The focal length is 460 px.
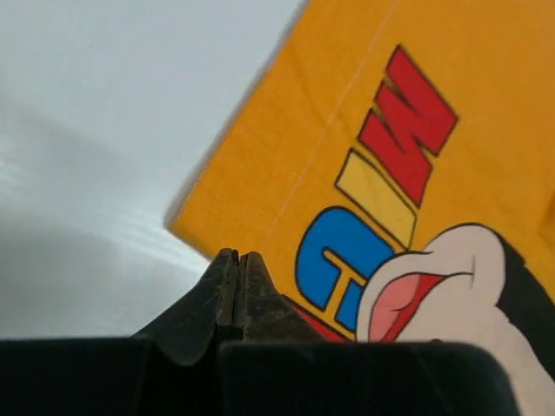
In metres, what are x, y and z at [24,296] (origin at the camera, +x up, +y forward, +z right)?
(-0.034, 0.172, -0.098)

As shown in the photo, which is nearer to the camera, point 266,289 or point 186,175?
point 266,289

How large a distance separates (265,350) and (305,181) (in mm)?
221

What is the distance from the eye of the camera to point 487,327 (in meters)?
0.348

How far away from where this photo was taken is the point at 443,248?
0.324 metres

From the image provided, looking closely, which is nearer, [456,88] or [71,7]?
[71,7]

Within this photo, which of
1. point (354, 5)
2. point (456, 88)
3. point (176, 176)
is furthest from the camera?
point (456, 88)

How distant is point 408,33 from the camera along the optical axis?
30.6cm

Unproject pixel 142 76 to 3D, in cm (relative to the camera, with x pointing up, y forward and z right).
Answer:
(5.8, 20.1, -6.0)

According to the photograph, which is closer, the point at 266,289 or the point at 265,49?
the point at 266,289

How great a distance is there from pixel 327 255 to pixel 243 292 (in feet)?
0.527

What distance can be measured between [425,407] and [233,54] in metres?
0.219

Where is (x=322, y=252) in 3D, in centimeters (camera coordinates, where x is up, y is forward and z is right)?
(-2.5, 25.9, 2.5)

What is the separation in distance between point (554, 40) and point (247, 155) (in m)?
0.344

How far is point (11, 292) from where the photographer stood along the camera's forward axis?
170 mm

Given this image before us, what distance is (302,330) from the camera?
0.271 feet

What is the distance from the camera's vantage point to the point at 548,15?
415 millimetres

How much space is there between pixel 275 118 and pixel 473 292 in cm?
20.6

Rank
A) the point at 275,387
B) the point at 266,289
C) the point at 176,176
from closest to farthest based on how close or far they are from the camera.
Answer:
the point at 275,387
the point at 266,289
the point at 176,176

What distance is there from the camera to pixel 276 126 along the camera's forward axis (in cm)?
24.3

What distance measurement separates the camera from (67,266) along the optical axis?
7.16 inches

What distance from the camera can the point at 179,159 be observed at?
21.1 cm

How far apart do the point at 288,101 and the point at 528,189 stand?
0.248 metres
